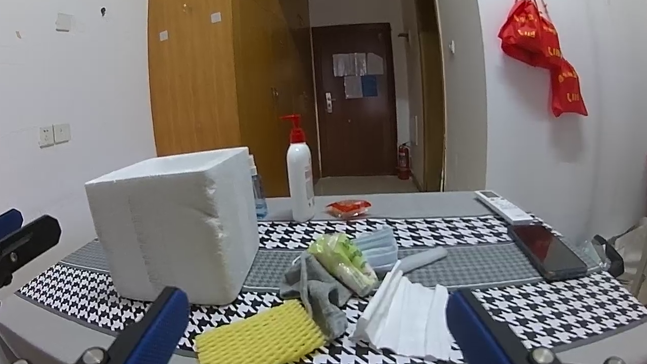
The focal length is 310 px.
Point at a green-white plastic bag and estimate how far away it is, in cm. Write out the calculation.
Location: (342, 261)
Edges: (333, 276), (359, 250)
Span in the image = sqrt((359 - 333)^2 + (276 - 250)^2) = 37 px
Real span: about 4.2 cm
Distance from the camera = focal length * real span / span in the image = 310 * 4.2 / 37 = 35.2 cm
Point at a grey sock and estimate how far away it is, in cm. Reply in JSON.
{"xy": [317, 291], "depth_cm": 29.7}
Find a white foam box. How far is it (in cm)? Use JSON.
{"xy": [175, 231], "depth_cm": 30.9}
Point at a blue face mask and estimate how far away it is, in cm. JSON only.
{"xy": [380, 246], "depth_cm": 37.5}
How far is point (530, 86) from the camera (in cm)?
118.2
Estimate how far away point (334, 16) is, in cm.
357.5
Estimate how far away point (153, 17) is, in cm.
146.3
